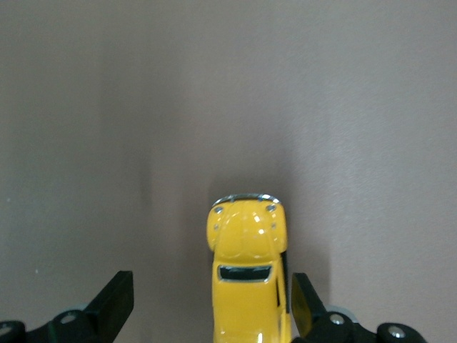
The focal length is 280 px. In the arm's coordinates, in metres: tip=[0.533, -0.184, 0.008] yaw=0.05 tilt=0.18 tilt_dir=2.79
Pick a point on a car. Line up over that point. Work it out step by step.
Car: at (247, 272)
Going straight down, the gripper lands at: (213, 279)
Offset right in the picture ≈ 0.022 m
Offset up in the picture ≈ 0.011 m
Picture right, in the arm's axes = (cos(yaw), sin(yaw)) = (cos(0.05), sin(0.05)) = (0.999, 0.050)
Picture up, in the arm's axes = (-sin(yaw), cos(yaw)) = (-0.050, 0.999)
Move = offset right · picture right + offset up · picture up = 0.022 · (0.999, 0.050) + 0.011 · (-0.050, 0.999) = (0.021, 0.012) m
New position = tip + move = (0.533, -0.184) + (0.021, 0.012) = (0.554, -0.172) m
Length of the move = √(0.021² + 0.012²) = 0.024 m
Lined up to begin with (within 0.02 m)? 0.024 ≥ 0.02, so no
